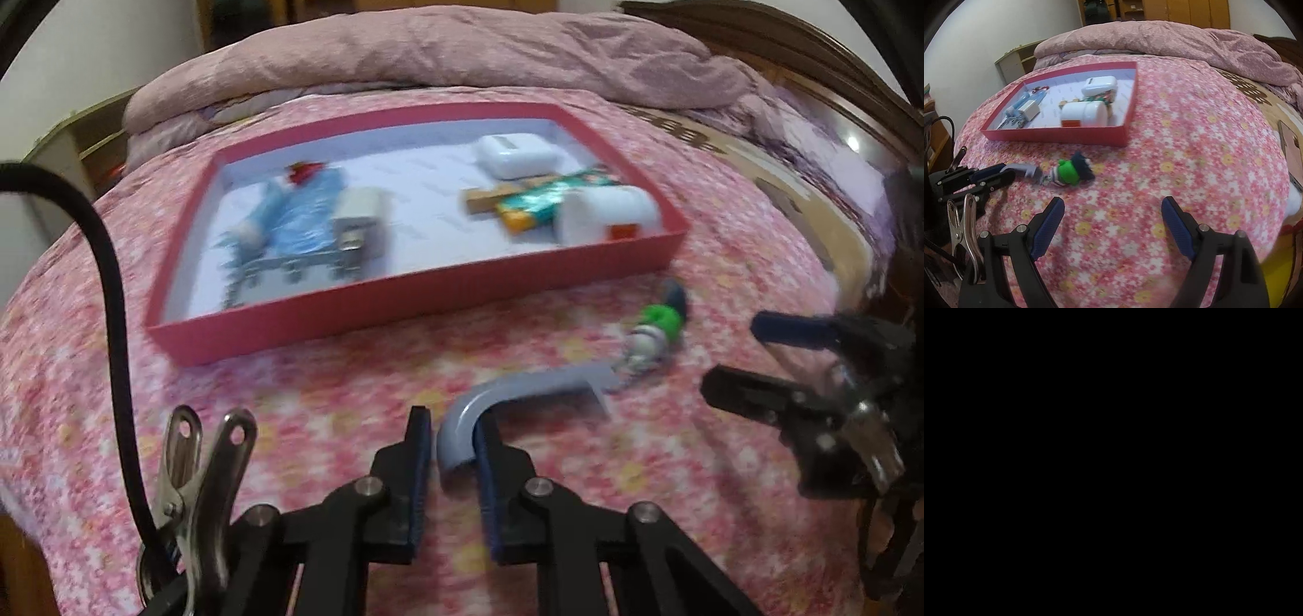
What depth would a depth sensor at the camera report for the white case at x=1099, y=85?
0.200 m
Tell me the distance from the viewpoint to the red tray at x=1057, y=136.
0.157 m
How much distance separates the camera from the white jar at x=1085, y=115?
0.138 m
Determine the additional camera distance of the charger plug at x=1030, y=110 over the hook at x=1026, y=169.
0.057 m
